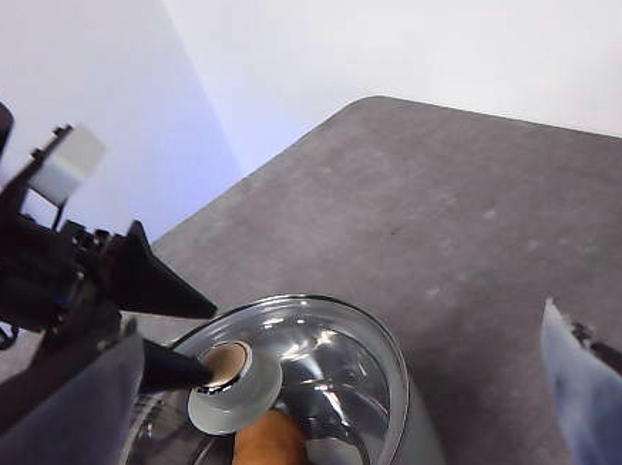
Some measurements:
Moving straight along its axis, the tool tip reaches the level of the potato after 26.4cm.
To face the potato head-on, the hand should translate 5.5cm left and 26.3cm down.
